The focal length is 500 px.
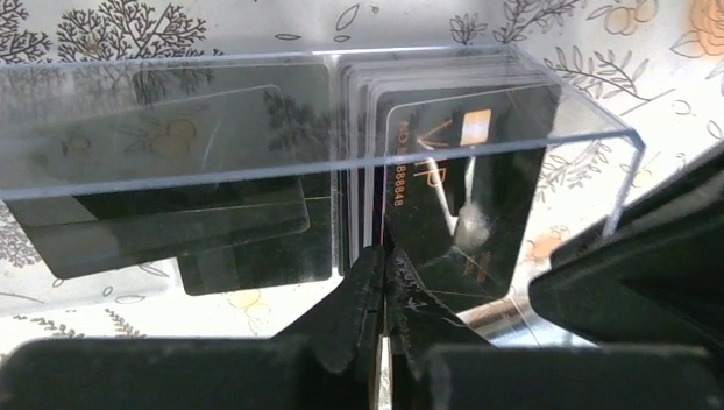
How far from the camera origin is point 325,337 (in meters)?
0.081

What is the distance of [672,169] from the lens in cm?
20.7

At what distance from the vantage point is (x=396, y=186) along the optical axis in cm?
14.5

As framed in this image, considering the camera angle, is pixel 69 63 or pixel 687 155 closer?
pixel 69 63

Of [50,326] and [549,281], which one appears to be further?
[50,326]

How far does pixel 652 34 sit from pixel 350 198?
0.390 feet

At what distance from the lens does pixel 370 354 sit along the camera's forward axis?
74 mm

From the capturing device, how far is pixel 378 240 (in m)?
0.158

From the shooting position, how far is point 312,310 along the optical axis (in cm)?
9.6

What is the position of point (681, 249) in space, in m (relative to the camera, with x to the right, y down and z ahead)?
(0.066, 0.009, 0.099)

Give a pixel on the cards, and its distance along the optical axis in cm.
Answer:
(454, 188), 14.9 cm

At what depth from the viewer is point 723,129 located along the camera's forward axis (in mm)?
199

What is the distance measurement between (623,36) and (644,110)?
0.035 metres

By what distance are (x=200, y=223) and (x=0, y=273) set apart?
2.66 inches

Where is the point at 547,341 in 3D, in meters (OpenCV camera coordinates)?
(0.090, 0.066, 0.238)

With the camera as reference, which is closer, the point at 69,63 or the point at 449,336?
the point at 449,336

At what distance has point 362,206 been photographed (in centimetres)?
16.2

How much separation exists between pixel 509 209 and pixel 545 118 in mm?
46
